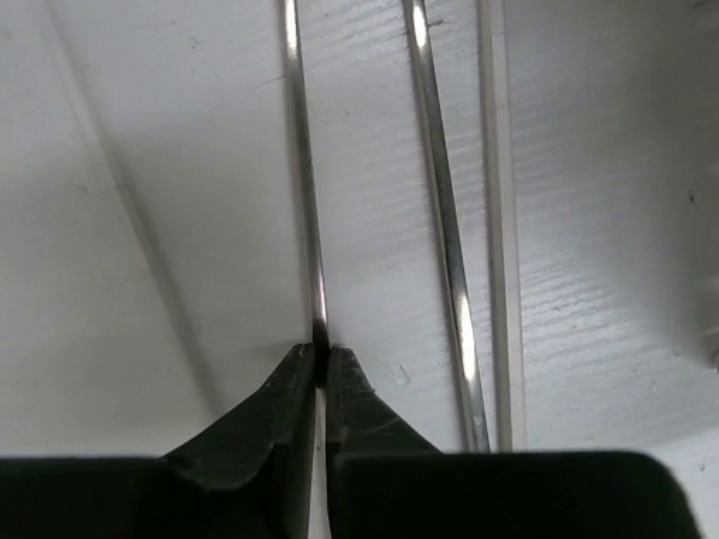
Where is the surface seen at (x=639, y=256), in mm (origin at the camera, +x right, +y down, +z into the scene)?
(74, -3, 149)

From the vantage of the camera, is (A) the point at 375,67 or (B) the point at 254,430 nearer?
(B) the point at 254,430

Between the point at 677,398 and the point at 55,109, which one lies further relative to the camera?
the point at 677,398

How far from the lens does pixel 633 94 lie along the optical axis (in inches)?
5.40

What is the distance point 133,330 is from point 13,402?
42mm

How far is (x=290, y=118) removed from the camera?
133 mm

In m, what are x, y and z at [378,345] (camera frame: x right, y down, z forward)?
(0.005, 0.021, 0.152)

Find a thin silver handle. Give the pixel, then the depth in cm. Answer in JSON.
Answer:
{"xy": [305, 205], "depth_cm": 13.9}

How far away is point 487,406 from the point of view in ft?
0.52

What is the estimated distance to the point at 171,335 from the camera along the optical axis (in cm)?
14.6

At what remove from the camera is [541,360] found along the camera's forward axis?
15.6 centimetres

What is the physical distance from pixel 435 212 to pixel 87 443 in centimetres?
11.7

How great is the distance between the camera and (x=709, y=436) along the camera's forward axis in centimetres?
16.8

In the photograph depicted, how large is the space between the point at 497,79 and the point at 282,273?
0.231 feet

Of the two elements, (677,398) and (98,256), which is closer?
(98,256)

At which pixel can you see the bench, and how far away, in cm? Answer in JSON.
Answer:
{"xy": [0, 304], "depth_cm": 14.0}

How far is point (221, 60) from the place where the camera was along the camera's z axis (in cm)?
12.8

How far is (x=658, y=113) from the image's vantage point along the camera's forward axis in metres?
0.14

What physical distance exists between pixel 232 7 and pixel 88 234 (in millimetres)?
64
